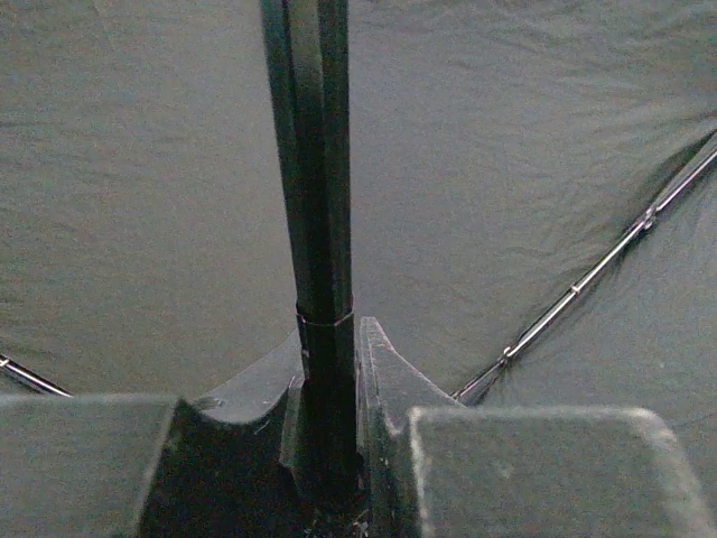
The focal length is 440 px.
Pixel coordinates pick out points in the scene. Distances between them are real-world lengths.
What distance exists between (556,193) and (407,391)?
35.3cm

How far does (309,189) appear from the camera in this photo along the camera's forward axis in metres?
0.063

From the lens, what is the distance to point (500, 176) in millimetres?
382

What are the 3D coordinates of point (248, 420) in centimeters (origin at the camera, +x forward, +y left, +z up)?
(6.2, 1.6, -2.1)

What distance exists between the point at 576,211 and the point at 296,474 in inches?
14.74

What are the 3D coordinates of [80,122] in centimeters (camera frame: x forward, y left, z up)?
(32.7, 21.2, 11.4)

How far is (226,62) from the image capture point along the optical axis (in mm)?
313

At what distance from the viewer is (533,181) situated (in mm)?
384

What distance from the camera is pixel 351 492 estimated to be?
0.108 metres

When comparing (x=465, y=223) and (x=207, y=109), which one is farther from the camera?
(x=465, y=223)

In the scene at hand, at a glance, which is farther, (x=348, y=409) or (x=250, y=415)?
(x=348, y=409)

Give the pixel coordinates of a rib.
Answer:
[583,286]

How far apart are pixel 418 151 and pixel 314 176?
12.59 inches

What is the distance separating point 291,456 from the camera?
0.074 metres

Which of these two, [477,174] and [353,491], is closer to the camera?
[353,491]

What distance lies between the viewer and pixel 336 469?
0.102 m

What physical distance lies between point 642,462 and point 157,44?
379 millimetres

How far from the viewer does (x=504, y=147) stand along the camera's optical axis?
1.263 feet
